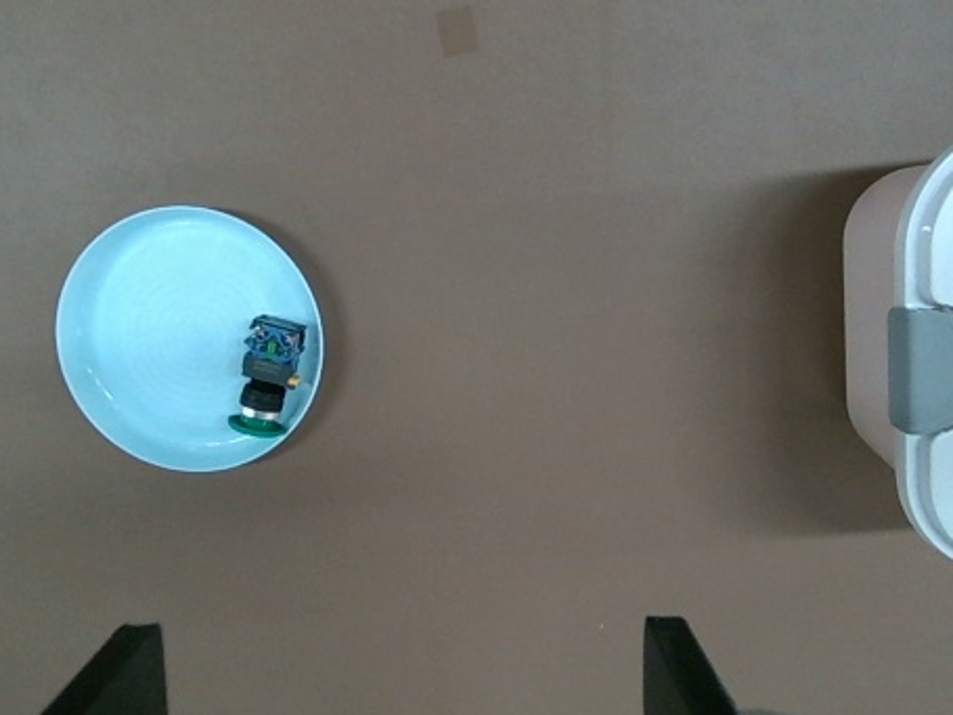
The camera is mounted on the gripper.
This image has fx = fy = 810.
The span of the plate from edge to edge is 18 centimeters.
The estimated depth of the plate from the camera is 56 centimeters.
